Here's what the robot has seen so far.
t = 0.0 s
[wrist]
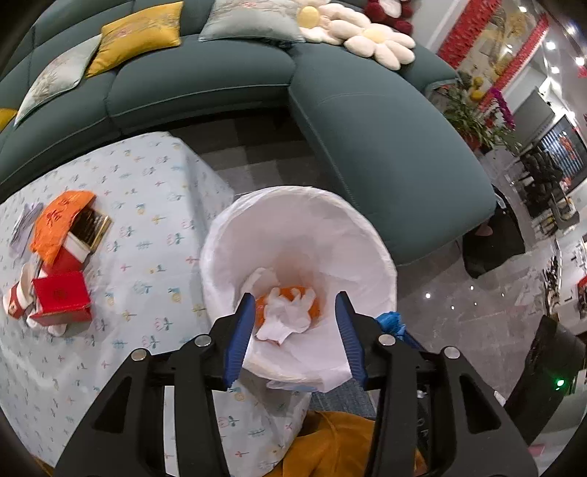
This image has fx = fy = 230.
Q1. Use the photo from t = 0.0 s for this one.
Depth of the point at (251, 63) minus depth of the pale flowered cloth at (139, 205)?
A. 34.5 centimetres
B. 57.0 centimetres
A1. A.

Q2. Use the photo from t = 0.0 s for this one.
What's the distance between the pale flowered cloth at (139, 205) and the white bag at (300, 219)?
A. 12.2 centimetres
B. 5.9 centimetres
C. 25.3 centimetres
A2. C.

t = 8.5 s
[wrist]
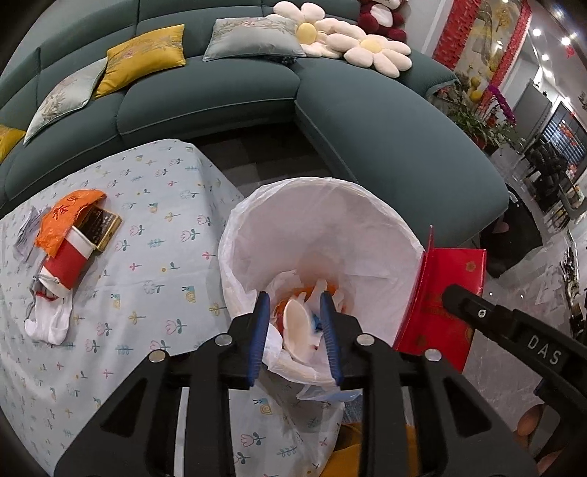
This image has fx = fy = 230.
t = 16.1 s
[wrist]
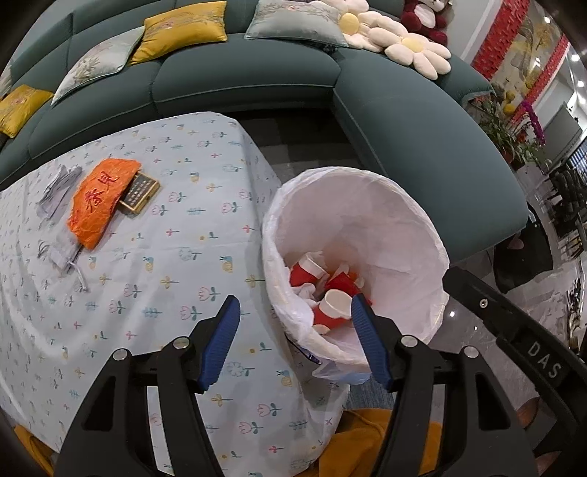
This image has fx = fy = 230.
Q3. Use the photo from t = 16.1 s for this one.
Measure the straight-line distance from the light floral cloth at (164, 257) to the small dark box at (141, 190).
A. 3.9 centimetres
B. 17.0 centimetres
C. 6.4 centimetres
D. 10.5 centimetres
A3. D.

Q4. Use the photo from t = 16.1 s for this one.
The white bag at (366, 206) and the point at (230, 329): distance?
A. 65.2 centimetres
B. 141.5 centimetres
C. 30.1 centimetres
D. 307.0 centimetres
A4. C.

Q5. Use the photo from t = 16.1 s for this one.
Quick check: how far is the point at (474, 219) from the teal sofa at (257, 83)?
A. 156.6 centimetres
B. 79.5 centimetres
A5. B.

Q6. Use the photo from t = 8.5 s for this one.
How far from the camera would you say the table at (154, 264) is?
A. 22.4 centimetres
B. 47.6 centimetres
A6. A.

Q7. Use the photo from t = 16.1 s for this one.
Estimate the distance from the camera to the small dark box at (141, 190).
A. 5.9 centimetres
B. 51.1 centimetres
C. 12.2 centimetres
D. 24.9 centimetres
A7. D.

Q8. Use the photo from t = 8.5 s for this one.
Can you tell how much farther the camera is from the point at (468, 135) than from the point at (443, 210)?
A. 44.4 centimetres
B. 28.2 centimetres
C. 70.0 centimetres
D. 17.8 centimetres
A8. C.

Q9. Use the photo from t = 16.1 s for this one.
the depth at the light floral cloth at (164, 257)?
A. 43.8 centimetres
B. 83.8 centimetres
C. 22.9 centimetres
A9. C.

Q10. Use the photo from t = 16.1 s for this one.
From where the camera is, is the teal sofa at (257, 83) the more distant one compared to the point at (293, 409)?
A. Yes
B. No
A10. A.

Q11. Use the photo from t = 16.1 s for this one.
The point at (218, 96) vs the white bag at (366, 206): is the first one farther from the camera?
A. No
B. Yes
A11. B.

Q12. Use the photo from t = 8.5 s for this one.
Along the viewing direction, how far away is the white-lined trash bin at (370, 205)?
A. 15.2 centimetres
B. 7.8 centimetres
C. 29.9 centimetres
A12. C.

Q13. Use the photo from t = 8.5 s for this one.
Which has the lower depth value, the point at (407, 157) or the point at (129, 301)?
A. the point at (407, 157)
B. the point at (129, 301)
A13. B.

